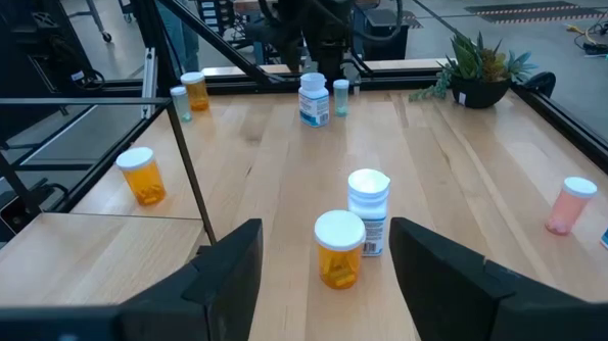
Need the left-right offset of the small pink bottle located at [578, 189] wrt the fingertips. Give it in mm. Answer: Right by 262 mm.
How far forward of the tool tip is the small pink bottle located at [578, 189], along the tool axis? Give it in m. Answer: 0.203 m.
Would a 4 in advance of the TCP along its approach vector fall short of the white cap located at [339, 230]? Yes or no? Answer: Yes.
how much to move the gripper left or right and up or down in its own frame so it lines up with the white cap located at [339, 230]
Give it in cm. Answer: Right by 2.2 cm, down by 8.9 cm.
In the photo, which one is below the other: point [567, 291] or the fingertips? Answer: Point [567, 291].
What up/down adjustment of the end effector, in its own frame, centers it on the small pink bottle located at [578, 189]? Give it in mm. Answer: Down by 67 mm.
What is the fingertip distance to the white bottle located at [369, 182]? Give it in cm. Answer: 21.6 cm.
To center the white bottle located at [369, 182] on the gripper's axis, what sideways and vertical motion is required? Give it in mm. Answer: Right by 53 mm, down by 59 mm.
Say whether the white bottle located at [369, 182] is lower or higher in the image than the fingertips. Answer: Higher.
